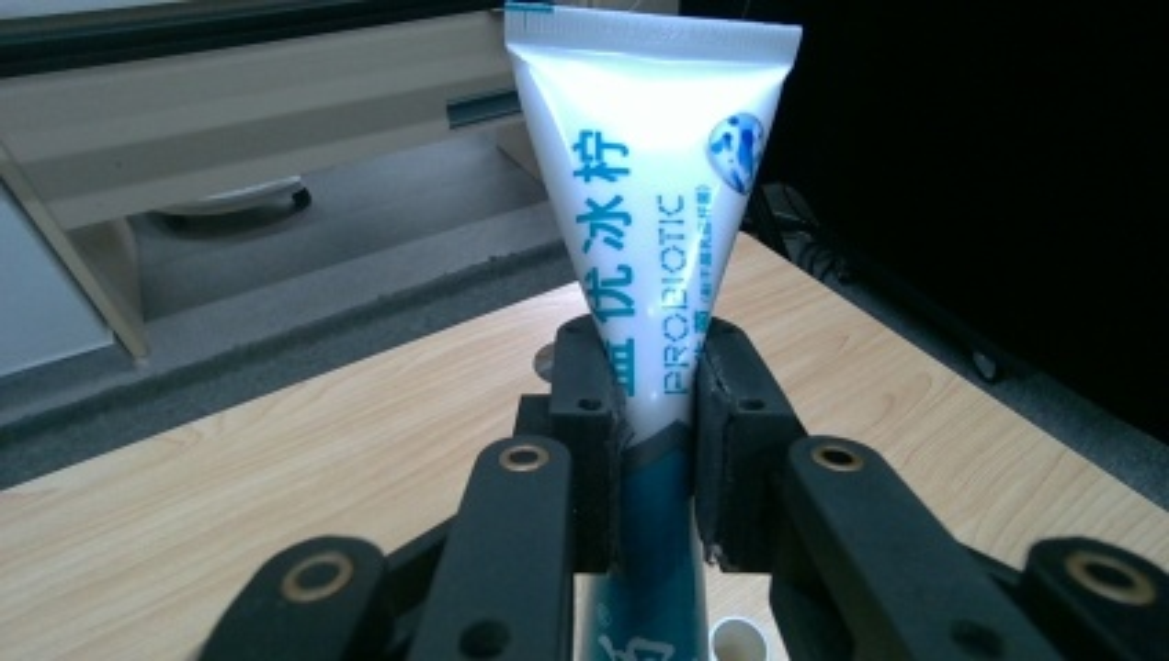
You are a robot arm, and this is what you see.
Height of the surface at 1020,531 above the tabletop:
0 in
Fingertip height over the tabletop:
10 in
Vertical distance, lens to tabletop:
13 in
